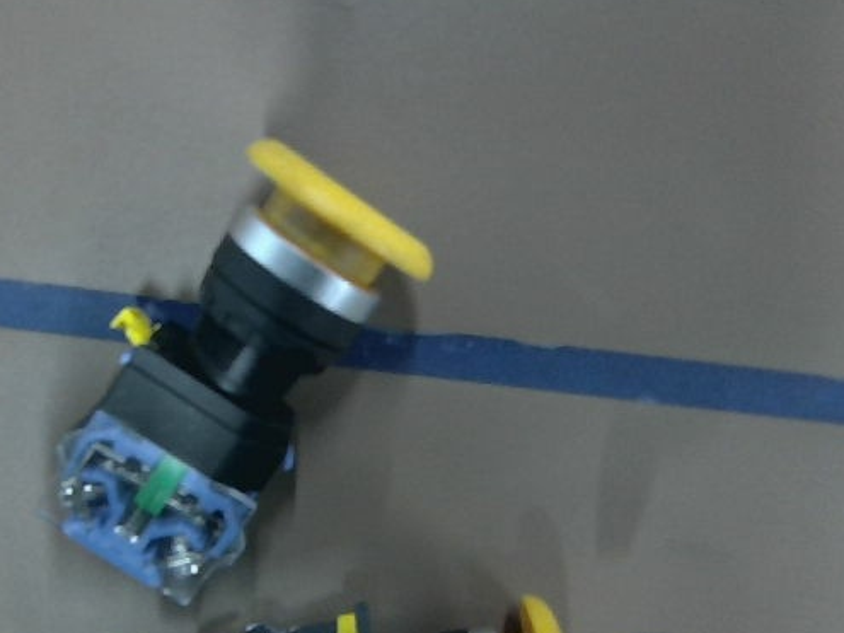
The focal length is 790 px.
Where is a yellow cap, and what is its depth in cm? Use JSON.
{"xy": [311, 209], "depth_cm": 12.7}
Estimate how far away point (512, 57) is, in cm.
15.7
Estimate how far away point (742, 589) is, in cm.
17.9
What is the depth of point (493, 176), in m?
0.161
